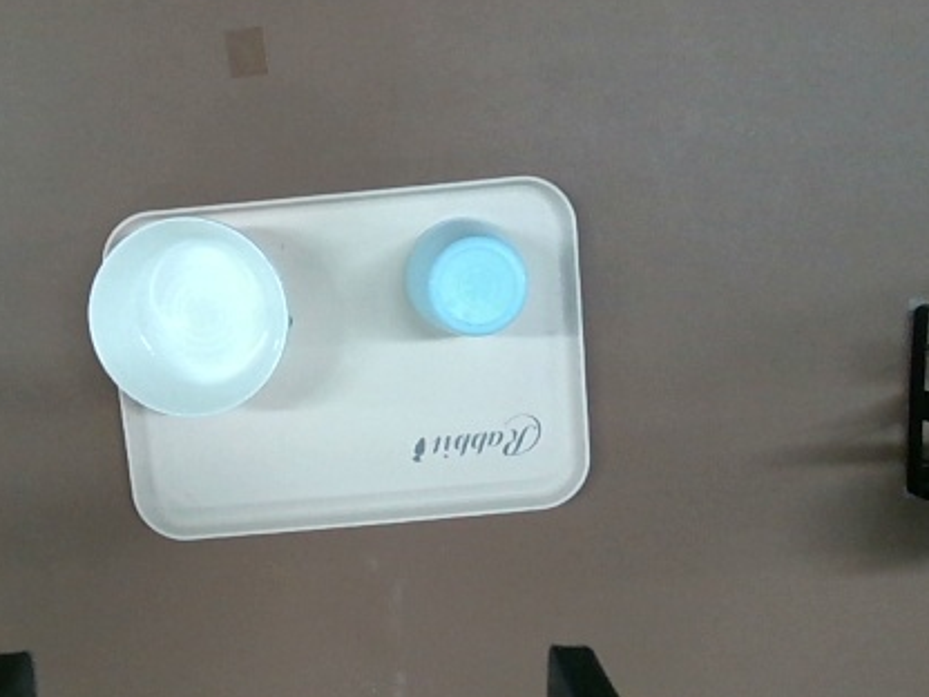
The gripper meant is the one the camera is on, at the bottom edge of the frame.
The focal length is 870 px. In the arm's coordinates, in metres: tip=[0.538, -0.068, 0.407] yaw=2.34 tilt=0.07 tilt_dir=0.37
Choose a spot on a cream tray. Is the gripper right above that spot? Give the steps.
Cream tray: pixel (300, 474)
Where the gripper would land: (351, 338)
Error right in the picture: about -0.037 m
Error up in the picture: about -0.092 m
Picture right, in the arm's axes = (cos(yaw), sin(yaw)) = (cos(2.34), sin(2.34)) = (-0.696, 0.718)
Picture up, in the arm's axes = (-sin(yaw), cos(yaw)) = (-0.718, -0.696)
Move = error right * picture right + error up * picture up = -0.037 * (-0.696, 0.718) + (-0.092) * (-0.718, -0.696) = (0.092, 0.037) m
Goal = tip + move = (0.538, -0.068) + (0.092, 0.037) = (0.630, -0.031) m
Distance to move = sqrt(0.092^2 + 0.037^2) = 0.099 m
Lined up (within 0.02 m)? 0.099 >= 0.02, so no
